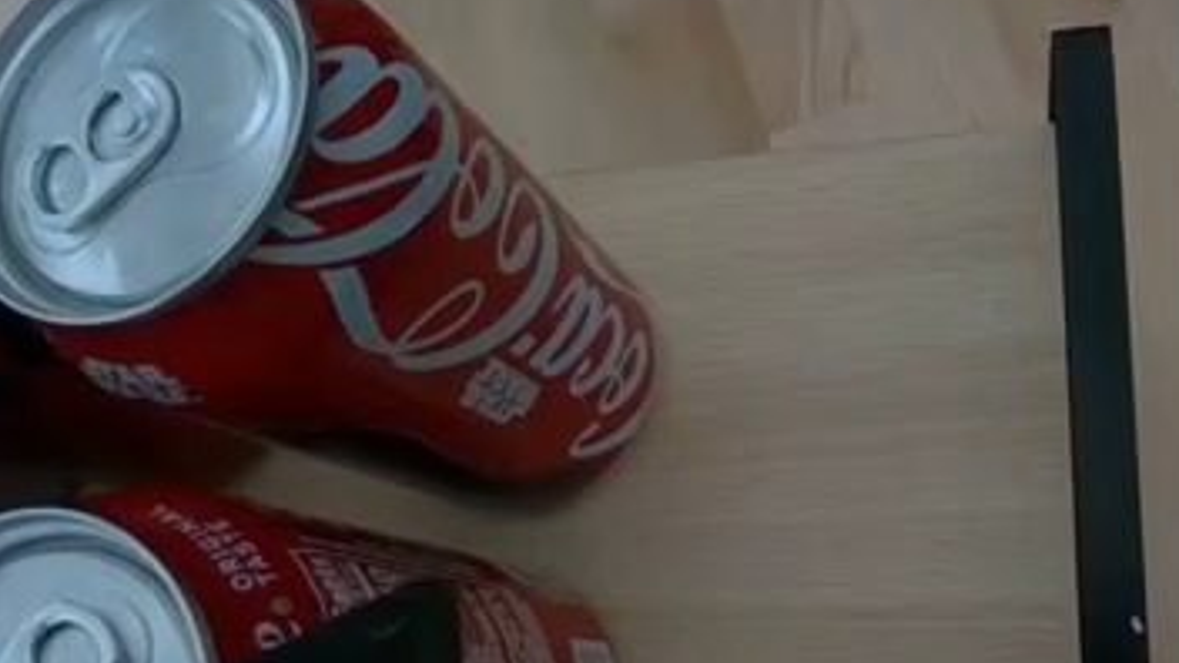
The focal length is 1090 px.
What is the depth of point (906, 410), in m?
0.229
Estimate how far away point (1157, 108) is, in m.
0.380
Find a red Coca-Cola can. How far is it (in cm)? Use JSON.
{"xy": [256, 219], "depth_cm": 12.7}
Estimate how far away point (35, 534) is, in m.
0.124
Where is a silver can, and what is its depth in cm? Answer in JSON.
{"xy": [31, 637], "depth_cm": 12.0}
